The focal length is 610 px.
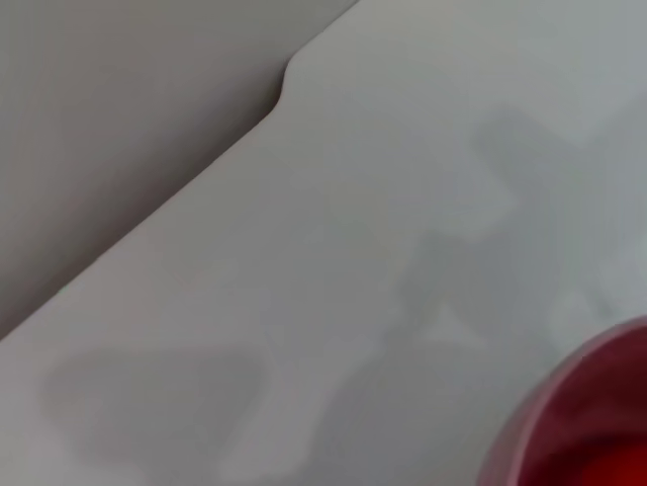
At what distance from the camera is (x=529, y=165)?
0.401 metres

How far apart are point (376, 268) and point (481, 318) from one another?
64 mm

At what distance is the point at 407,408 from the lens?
12.34 inches

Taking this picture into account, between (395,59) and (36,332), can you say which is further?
(395,59)

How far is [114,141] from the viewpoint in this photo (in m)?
0.350

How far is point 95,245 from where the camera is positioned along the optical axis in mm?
387

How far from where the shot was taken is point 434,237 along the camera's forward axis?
1.211 feet

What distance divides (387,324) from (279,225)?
3.49 inches

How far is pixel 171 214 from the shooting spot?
14.65 inches

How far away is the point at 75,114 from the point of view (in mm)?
316

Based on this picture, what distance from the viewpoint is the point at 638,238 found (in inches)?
14.75

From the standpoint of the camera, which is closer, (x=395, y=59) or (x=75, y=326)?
(x=75, y=326)

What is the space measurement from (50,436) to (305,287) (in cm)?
14.8

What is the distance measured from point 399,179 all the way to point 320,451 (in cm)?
17.5

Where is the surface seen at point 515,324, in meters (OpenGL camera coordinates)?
(0.109, -0.043, -0.341)

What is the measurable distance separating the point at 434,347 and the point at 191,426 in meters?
0.132

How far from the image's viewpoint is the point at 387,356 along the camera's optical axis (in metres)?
0.328

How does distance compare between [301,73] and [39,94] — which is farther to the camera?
[301,73]

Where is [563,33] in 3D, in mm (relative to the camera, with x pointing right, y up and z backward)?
(186, 160, -470)

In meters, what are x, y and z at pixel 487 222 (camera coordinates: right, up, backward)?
(0.104, 0.014, -0.376)

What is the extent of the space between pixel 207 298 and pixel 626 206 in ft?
0.861
